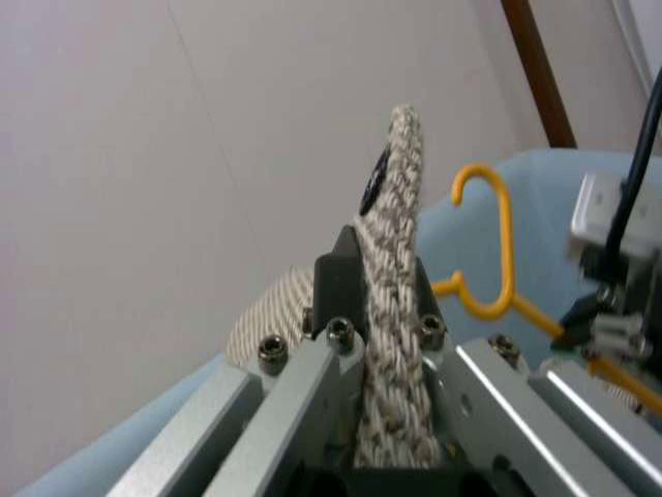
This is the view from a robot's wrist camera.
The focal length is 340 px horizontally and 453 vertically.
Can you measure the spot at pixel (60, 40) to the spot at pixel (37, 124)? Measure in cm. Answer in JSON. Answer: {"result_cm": 13.5}
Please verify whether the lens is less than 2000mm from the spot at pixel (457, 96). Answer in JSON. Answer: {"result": true}
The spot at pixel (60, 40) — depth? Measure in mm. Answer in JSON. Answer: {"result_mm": 660}
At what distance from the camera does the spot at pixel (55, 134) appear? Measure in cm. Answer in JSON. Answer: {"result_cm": 69.0}
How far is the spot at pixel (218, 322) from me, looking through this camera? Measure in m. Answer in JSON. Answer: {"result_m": 0.750}
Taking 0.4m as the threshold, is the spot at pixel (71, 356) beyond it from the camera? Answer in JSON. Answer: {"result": true}
